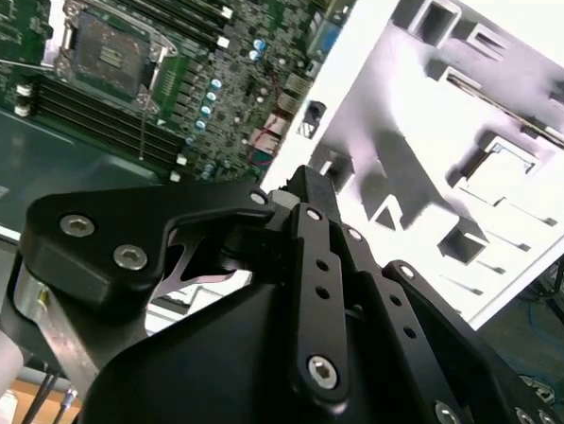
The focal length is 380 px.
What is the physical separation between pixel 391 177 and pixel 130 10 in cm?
26.0

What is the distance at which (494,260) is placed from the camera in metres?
0.449

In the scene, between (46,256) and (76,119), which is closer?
(46,256)

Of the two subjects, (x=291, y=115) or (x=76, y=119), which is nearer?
(x=291, y=115)

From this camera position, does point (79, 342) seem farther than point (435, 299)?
No

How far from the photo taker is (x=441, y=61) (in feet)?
1.076

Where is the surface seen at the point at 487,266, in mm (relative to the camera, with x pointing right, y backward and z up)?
(250, -454, -66)

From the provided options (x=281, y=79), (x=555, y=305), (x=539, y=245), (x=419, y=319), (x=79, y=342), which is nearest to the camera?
(x=79, y=342)

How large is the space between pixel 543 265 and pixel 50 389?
651 mm

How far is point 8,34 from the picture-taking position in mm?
318

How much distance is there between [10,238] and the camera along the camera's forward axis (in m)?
0.241

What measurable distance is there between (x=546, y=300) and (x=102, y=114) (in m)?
1.287

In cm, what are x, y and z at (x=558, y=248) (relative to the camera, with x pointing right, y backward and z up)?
(32.3, -43.3, -4.2)

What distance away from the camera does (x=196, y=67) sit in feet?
1.052

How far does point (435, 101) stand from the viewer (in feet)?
1.138

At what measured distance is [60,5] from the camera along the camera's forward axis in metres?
0.298

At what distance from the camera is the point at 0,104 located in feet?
1.148

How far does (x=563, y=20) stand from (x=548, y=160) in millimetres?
129

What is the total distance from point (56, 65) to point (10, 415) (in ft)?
2.817

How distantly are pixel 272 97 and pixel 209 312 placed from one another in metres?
0.288

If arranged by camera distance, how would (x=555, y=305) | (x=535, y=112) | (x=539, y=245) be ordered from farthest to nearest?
(x=555, y=305)
(x=539, y=245)
(x=535, y=112)

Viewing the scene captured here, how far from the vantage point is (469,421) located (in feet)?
0.218

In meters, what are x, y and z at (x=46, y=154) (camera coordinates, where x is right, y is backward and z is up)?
(-0.209, -0.330, 0.051)
